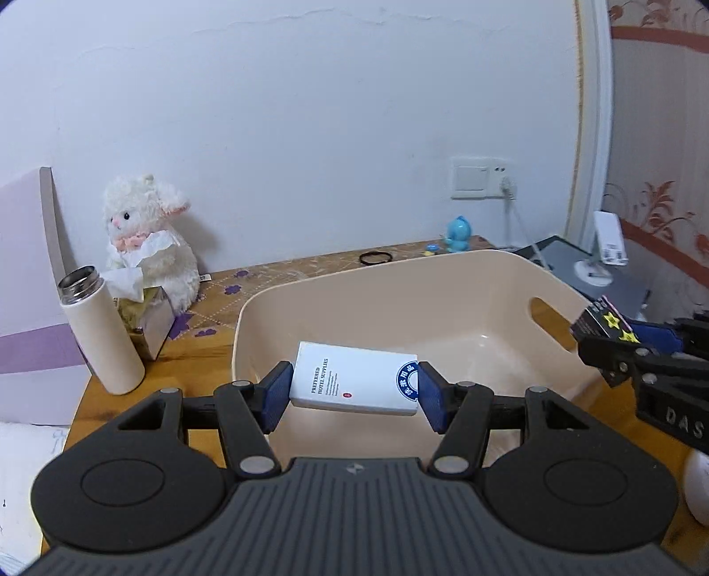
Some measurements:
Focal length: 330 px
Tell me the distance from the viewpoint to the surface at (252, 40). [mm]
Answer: 404 mm
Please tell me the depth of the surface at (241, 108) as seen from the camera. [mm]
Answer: 461 mm
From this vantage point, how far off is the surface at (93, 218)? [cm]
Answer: 46.1 cm
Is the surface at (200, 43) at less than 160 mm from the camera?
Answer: No
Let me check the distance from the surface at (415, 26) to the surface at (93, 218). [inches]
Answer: 27.1 in
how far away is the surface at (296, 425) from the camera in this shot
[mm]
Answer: 298 mm
